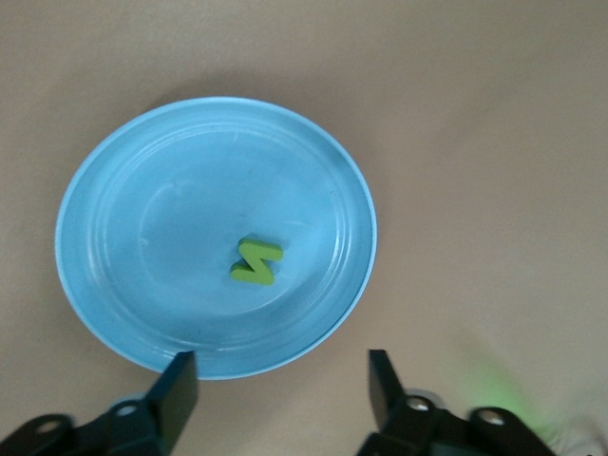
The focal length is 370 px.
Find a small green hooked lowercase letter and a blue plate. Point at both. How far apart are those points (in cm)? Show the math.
Small green hooked lowercase letter: at (256, 271), depth ≈ 25.4 cm
Blue plate: at (203, 175), depth ≈ 22.8 cm
Gap across the image ≈ 6.9 cm
Depth gap = 25.4 - 22.8 = 2.6 cm
Straight-line distance = sqrt(gap across the image^2 + depth gap^2) = sqrt(6.9^2 + 2.6^2) = 7.4 cm
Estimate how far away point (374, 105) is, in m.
0.241
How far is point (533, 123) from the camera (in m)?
0.274
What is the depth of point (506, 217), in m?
0.304
